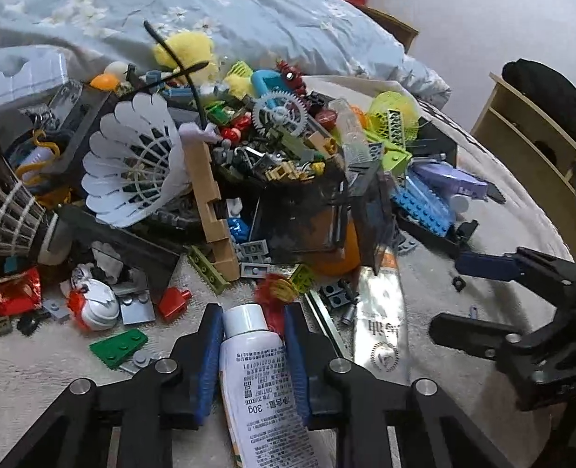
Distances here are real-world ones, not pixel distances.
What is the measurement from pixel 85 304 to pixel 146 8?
504 millimetres

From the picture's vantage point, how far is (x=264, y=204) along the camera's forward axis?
0.179m

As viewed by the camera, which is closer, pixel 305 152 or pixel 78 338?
pixel 78 338

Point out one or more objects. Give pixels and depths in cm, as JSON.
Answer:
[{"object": "white shuttlecock", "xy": [136, 163], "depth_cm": 14.6}, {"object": "white tube", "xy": [269, 396], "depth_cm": 9.7}]

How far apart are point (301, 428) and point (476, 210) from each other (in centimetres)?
35.2

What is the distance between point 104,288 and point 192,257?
54 mm

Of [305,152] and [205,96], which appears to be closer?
[305,152]

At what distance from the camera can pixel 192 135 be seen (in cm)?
13.6

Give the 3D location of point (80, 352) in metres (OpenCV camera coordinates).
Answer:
(-0.090, 0.053, 0.094)

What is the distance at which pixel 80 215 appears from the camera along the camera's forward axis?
4.48 inches

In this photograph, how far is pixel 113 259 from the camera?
11.9cm

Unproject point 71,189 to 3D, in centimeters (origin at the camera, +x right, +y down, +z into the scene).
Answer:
(-11.3, -2.4, 11.8)

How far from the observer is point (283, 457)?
81 mm

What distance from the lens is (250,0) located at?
449 mm

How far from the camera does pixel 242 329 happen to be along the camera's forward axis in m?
0.109

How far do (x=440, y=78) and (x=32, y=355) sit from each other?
109.4 cm

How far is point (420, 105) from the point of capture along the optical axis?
684 millimetres

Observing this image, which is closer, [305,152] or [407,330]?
[407,330]
